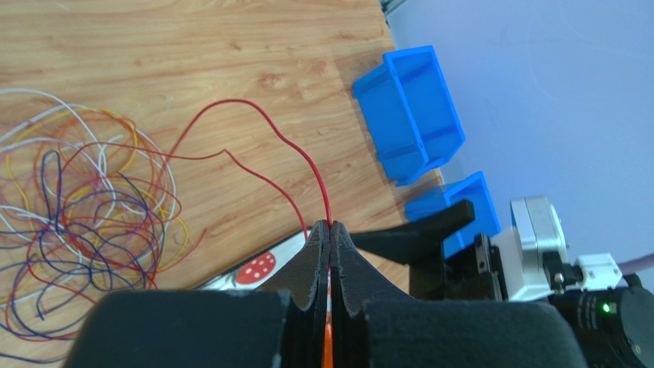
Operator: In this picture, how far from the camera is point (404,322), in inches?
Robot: approximately 1.2 in
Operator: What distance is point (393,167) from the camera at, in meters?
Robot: approximately 0.656 m
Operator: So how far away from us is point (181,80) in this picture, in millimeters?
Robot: approximately 468 mm
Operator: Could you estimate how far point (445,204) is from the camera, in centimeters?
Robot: approximately 61.1 cm
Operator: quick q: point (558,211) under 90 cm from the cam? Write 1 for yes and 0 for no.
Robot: 1
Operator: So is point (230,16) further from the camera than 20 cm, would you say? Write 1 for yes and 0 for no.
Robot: 1
